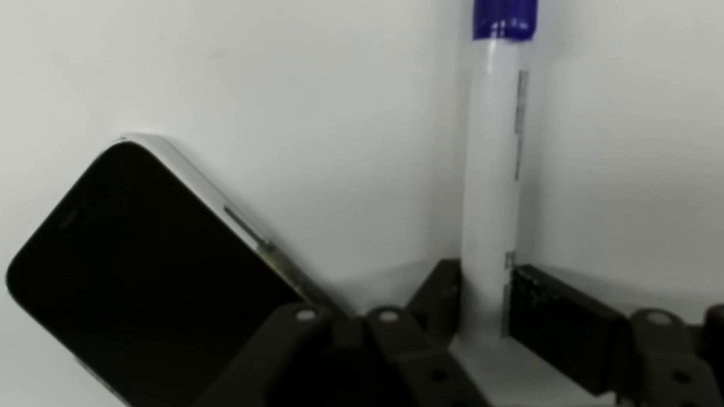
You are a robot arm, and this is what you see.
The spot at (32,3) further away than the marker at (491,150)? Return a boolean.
True
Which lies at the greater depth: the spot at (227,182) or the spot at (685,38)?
The spot at (227,182)
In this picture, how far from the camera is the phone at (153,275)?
About 0.169 m
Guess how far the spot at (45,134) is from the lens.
About 0.175 m
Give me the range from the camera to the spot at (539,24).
About 0.148 m
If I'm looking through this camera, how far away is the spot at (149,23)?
About 0.163 m
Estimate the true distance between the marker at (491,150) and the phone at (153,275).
About 0.108 m
